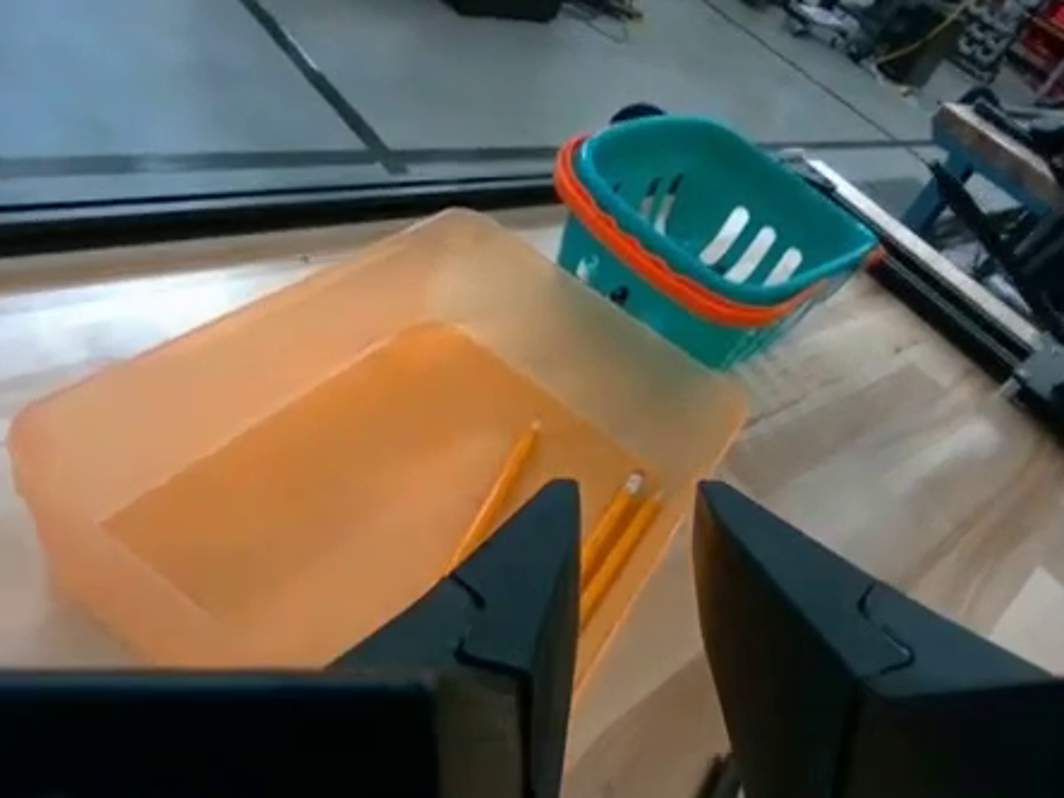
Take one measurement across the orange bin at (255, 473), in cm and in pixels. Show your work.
True size ≈ 26.9 cm
Edge pixels: (116, 630), (695, 363)
Size in pixels = sqrt((695 - 116)^2 + (630 - 363)^2) = 638 px
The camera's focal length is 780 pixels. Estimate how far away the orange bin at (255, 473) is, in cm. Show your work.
Depth = focal length * true size / size in pixels = 780 * 26.9 / 638 = 32.9 cm
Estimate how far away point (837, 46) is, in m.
5.50
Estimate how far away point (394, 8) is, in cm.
315.2
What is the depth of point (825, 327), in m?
0.63
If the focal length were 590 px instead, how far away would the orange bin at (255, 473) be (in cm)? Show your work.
Depth = focal length * true size / size in pixels = 590 * 26.9 / 638 = 24.9 cm
